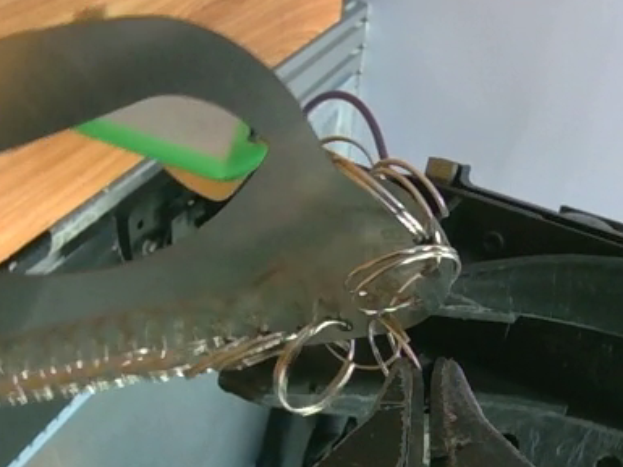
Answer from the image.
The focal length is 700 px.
> Pick the farther one: the spot at [334, 76] or the spot at [251, 285]. Format: JSON
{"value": "spot at [334, 76]"}
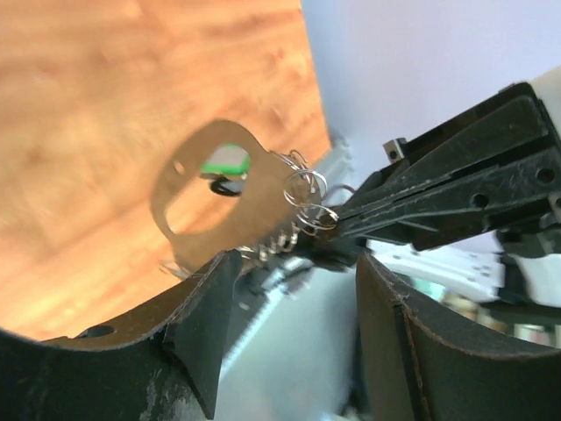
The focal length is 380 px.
> Pick the farther one: the spot at [154, 363] or the spot at [21, 169]. Format: JSON
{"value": "spot at [21, 169]"}
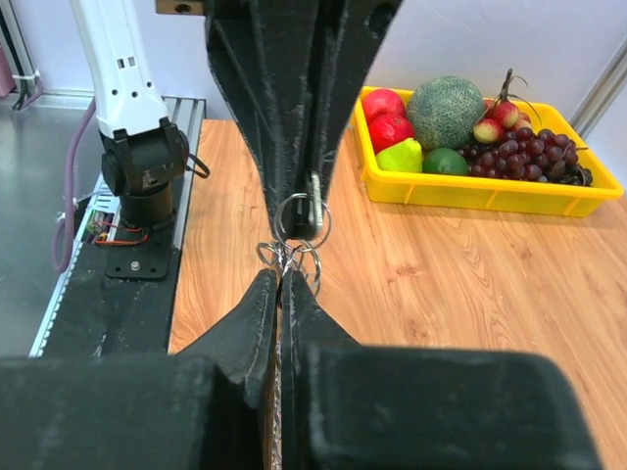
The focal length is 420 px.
> Pick the farther one: the spot at [557, 65] or the spot at [418, 169]. Format: JSON
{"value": "spot at [557, 65]"}
